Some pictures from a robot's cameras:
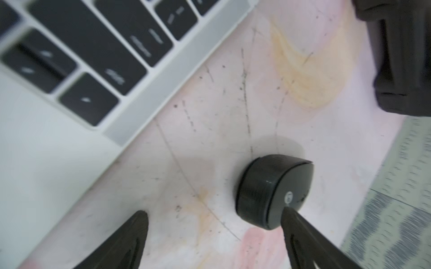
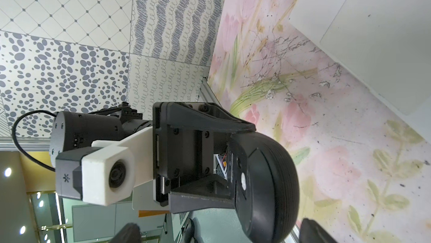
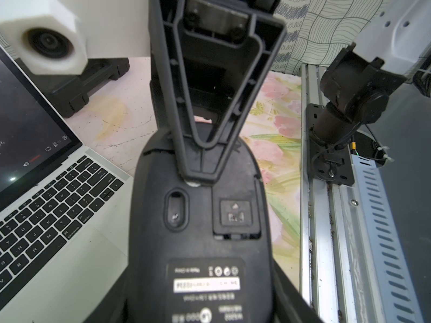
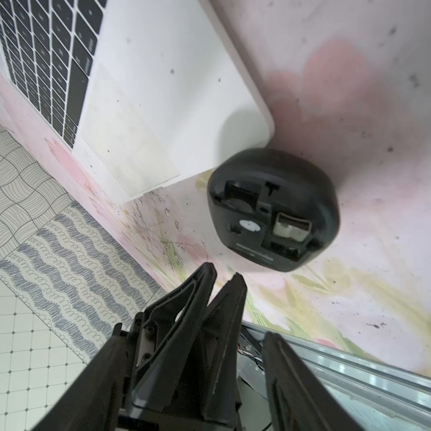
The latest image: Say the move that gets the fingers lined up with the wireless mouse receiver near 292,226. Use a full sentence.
To aim the arm at the wireless mouse receiver near 292,226, jog it 4.0 cm to the right and 3.9 cm up.
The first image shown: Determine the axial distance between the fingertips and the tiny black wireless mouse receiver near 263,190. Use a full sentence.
Only counting the approach direction, the tiny black wireless mouse receiver near 263,190 is forward of the fingertip plane by 2.0 cm.
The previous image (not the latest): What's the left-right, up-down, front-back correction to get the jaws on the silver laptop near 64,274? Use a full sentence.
The fingertips will meet the silver laptop near 64,274 after a gripper-frame move of 16.2 cm to the left, 12.8 cm down and 7.3 cm forward.
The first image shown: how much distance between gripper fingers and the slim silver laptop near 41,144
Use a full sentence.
The straight-line distance between the gripper tips and the slim silver laptop near 41,144 is 9.1 cm.
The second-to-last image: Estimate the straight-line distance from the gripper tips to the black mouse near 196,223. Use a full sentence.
Measured at the fingertips, my distance to the black mouse near 196,223 is 4.1 cm.
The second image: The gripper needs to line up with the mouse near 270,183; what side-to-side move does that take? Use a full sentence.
Measured left/right from the fingertips, the mouse near 270,183 sits 2.6 cm to the right.
